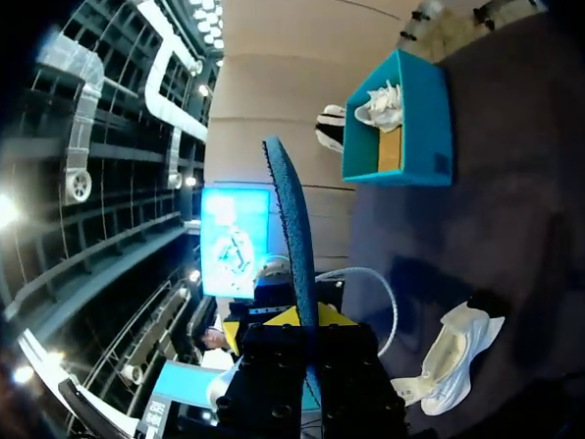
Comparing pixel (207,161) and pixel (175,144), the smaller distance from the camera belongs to pixel (207,161).
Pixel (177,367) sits 2.01 meters from the camera.
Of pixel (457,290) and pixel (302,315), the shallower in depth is pixel (302,315).
